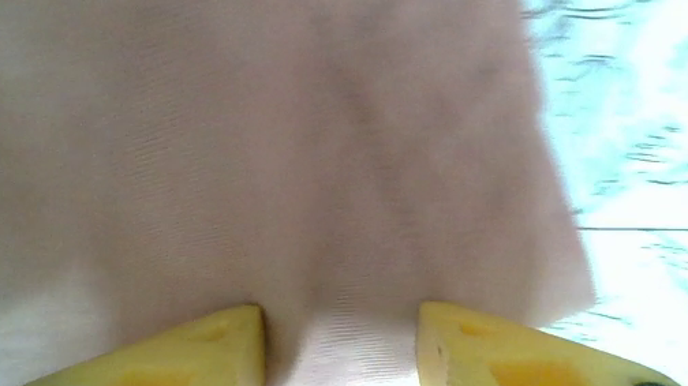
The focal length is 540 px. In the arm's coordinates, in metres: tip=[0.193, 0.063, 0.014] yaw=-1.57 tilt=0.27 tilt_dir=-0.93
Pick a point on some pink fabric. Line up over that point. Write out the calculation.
Pink fabric: pixel (212, 56)
Where the gripper would land: (335, 309)
Offset right in the picture ≈ -0.019 m
Offset up in the picture ≈ 0.048 m
Picture right, in the arm's axes = (cos(yaw), sin(yaw)) = (cos(-1.57), sin(-1.57)) = (0.001, -1.000)
Picture up, in the arm's axes = (-sin(yaw), cos(yaw)) = (1.000, 0.001)
Move = offset right * picture right + offset up * picture up = -0.019 * (0.001, -1.000) + 0.048 * (1.000, 0.001) = (0.048, 0.019) m
New position = tip + move = (0.193, 0.063) + (0.048, 0.019) = (0.241, 0.082) m
Length of the move = sqrt(0.048^2 + 0.019^2) = 0.052 m
Lined up to begin with (within 0.02 m)? 0.052 >= 0.02, so no
